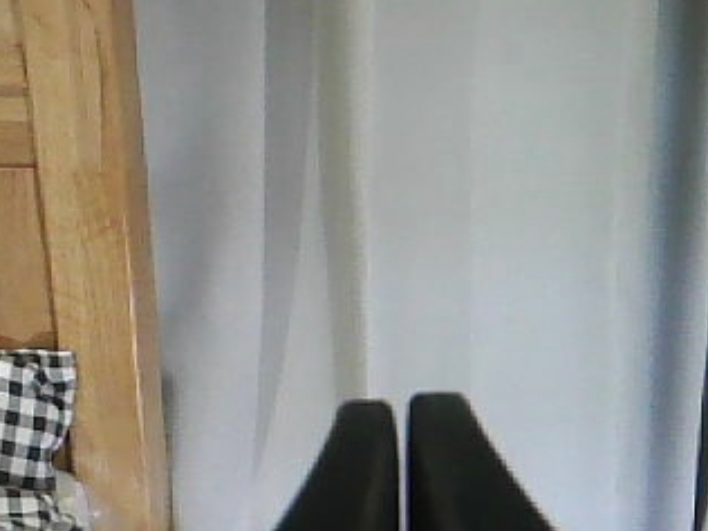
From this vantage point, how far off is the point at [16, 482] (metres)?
Depth: 0.825 metres.
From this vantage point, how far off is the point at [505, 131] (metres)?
Depth: 0.868 metres.
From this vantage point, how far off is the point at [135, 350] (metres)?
Depth: 0.839 metres.
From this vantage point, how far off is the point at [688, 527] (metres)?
Depth: 1.106 metres.
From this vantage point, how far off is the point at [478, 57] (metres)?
Depth: 0.854 metres.
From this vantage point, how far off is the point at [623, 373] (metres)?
Depth: 0.919 metres.
